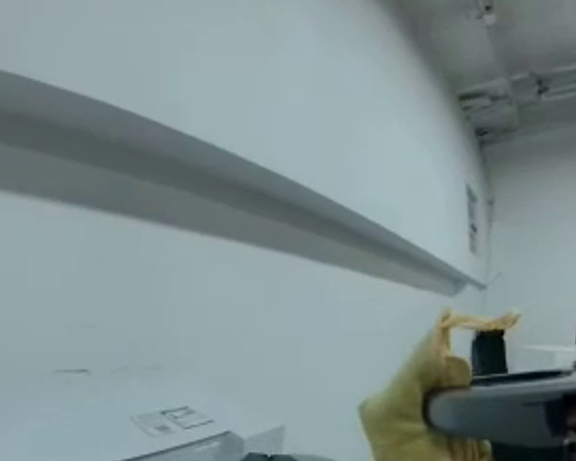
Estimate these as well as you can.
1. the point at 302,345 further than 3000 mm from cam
No
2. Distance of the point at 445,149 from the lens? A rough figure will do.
Looks like 2162 mm.
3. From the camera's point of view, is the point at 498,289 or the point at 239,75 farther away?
That would be the point at 498,289.
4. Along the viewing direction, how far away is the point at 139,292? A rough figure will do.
Depth: 679 mm.
